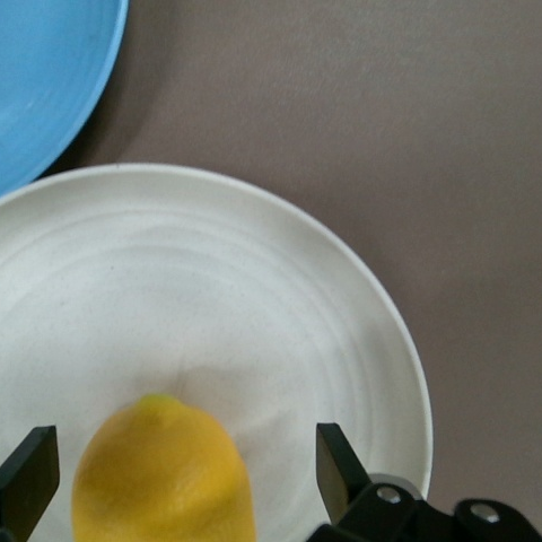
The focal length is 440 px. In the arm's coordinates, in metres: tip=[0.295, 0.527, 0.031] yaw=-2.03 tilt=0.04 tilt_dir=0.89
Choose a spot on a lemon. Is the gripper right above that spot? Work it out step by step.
Lemon: pixel (162, 474)
Where the gripper would land: (187, 431)
Error right in the image ≈ -0.007 m
Error up in the image ≈ -0.004 m
Image right, in the arm's axes = (cos(yaw), sin(yaw)) = (cos(-2.03), sin(-2.03)) = (-0.443, -0.896)
Image up, in the arm's axes = (-sin(yaw), cos(yaw)) = (0.896, -0.443)
Move = error right × image right + error up × image up = -0.007 × (-0.443, -0.896) + (-0.004) × (0.896, -0.443) = (0.000, 0.008) m
Goal = tip + move = (0.295, 0.527) + (0.000, 0.008) = (0.295, 0.535) m
Length of the move = √(0.000² + 0.008²) = 0.008 m
Lined up (within 0.02 m)? 0.008 < 0.02, so yes
